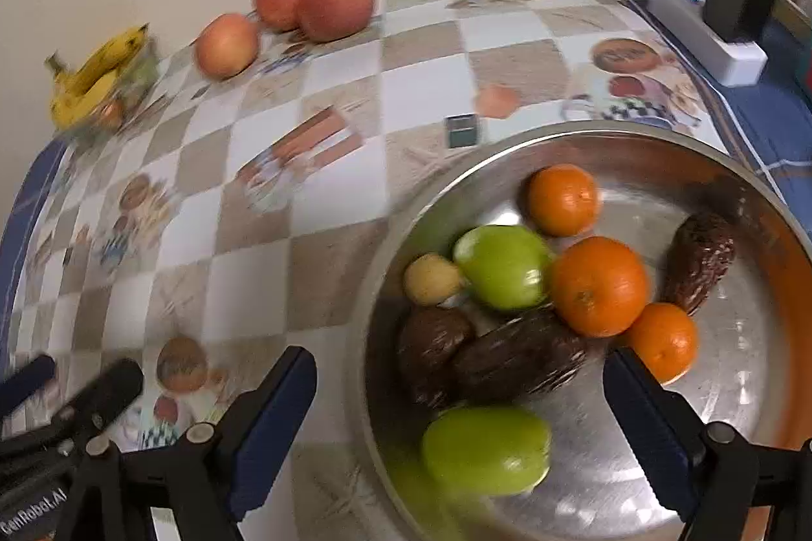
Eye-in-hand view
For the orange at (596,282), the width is 37 mm.
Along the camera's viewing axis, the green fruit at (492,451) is 132 mm out.
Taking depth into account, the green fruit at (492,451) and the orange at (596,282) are 73 mm apart.
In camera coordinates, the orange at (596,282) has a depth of 138 mm.
